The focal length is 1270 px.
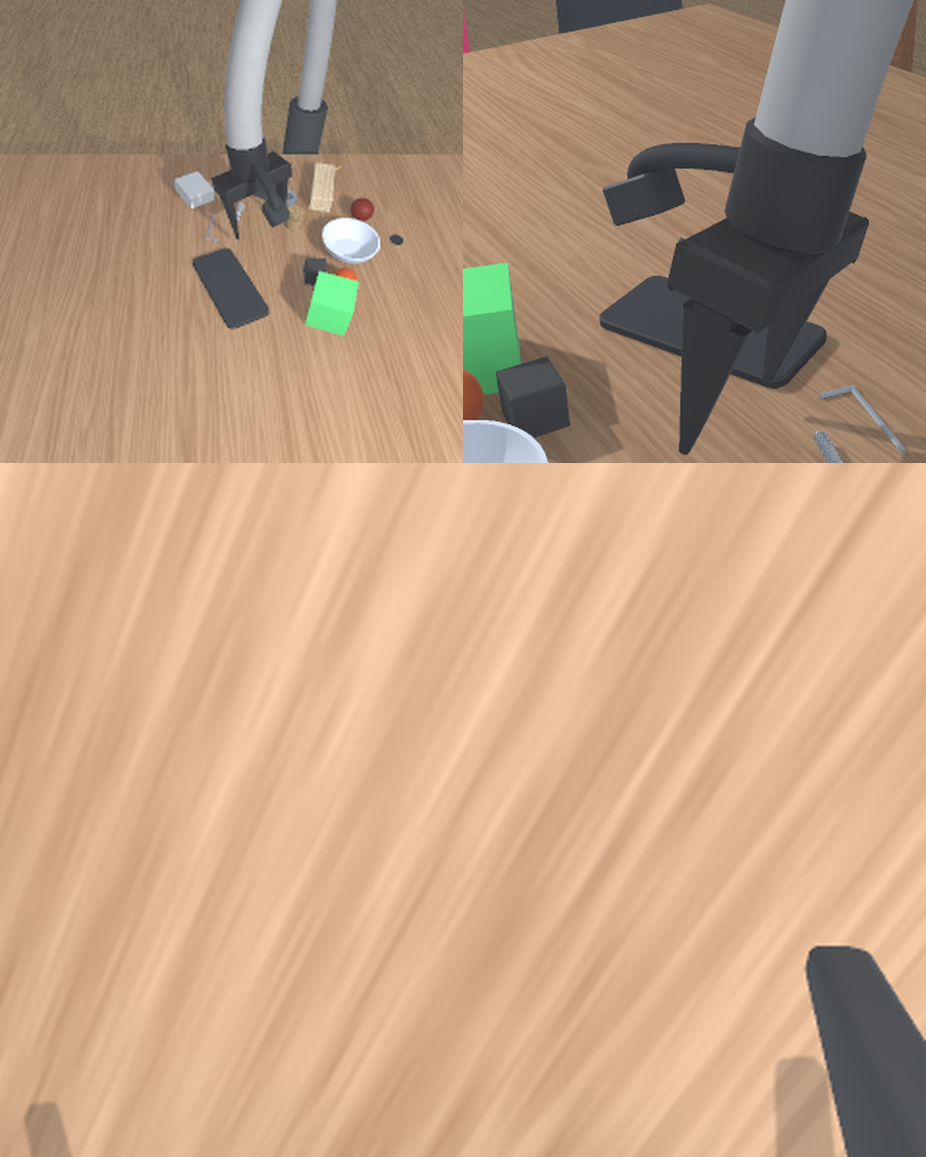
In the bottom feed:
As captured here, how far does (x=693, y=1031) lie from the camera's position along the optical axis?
0.144 metres

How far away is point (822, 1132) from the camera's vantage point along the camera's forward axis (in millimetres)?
147

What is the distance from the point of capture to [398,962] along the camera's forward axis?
0.478 feet

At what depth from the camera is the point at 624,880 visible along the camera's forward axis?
13.7cm

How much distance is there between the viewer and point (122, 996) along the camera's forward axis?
0.154 metres

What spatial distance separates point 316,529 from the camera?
125 mm

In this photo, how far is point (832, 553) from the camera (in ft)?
0.392

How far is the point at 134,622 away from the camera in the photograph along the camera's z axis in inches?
5.20
